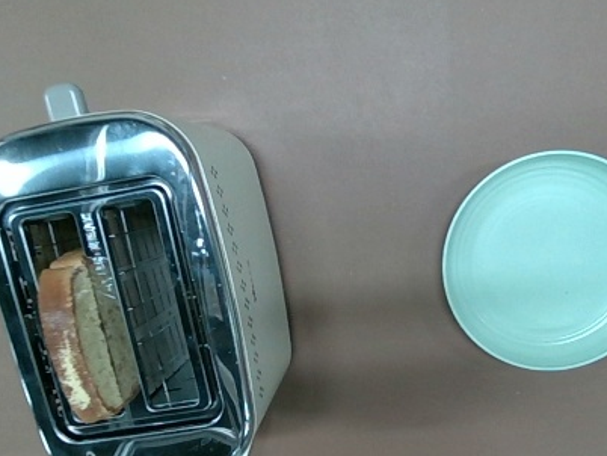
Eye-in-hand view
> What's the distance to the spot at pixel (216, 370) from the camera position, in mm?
approx. 384 millimetres
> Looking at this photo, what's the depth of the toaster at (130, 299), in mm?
approx. 396 millimetres
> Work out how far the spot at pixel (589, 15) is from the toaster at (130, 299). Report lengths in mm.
approx. 436 millimetres
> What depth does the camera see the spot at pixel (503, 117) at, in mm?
approx. 512 millimetres
